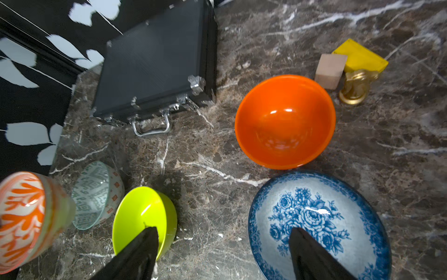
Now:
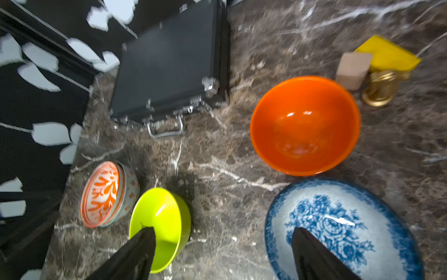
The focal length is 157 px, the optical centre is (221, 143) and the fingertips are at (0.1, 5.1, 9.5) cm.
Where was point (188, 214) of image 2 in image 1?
[175, 213]
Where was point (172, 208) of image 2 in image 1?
[157, 207]
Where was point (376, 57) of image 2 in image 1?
[350, 58]
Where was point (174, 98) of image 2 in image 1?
[160, 96]
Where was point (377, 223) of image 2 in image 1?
[352, 212]
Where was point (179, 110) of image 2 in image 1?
[166, 109]
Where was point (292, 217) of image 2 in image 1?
[276, 210]
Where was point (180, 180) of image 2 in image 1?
[167, 179]
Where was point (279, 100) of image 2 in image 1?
[262, 98]
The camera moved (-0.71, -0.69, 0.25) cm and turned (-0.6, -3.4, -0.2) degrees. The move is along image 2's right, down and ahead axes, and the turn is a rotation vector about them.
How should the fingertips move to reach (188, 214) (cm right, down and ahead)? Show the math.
In image 1: (175, 213)
Lens distortion: small
With the camera's turn undone = (175, 213) rotated by (0.6, 3.4, 0.2) degrees = (185, 210)
Parallax in y = 210 - 214 = -4 px, too small to triangulate
Depth by eye ≈ 25.8 cm
Right of the camera ≈ -5.3 cm
Down from the camera ≈ 10.8 cm
Offset = (right, down, depth) - fingertips = (-5.3, 10.8, 25.8) - (0.1, 5.1, 9.5) = (-5.4, 5.7, 16.3) cm
Would the fingertips close on that exact spot? no
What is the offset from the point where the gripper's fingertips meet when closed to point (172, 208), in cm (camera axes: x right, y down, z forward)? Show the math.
In image 1: (157, 207)
Lens distortion: small
With the camera's turn undone = (157, 207) rotated by (0.6, 3.4, 0.2) degrees = (168, 204)
Parallax in x = 168 - 172 = -4 px, too small to triangulate
Depth by eye ≈ 28.8 cm
Right of the camera ≈ -9.0 cm
Down from the camera ≈ 11.1 cm
Offset = (right, down, depth) - fingertips = (-9.0, 11.1, 28.8) - (0.1, 5.1, 9.5) = (-9.1, 6.0, 19.3) cm
Would the fingertips close on that exact spot? no
